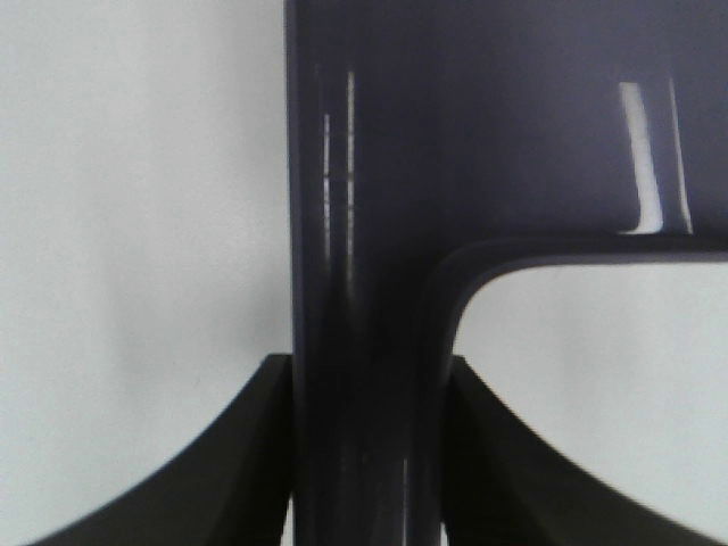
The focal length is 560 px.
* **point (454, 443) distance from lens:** 10.1 cm
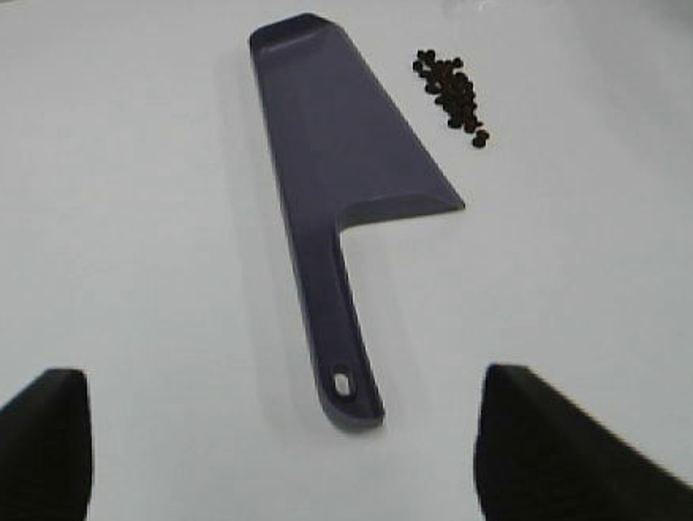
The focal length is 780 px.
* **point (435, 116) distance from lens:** 56.2 cm
